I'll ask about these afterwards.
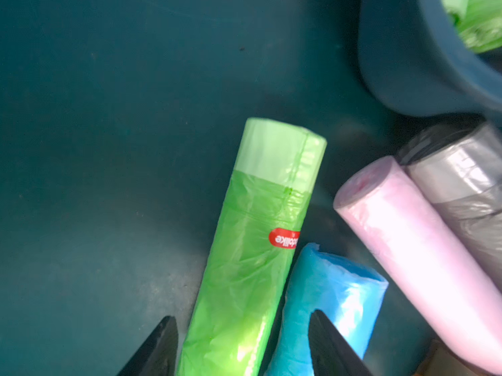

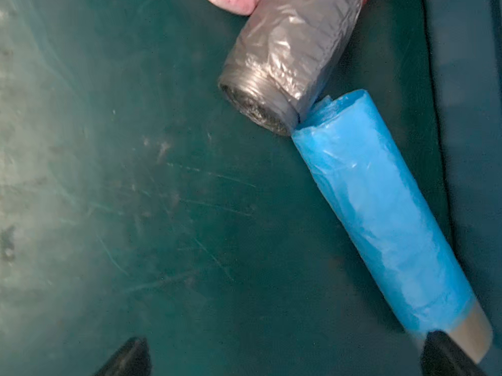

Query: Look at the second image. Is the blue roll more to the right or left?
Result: right
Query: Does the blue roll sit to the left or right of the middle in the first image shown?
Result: right
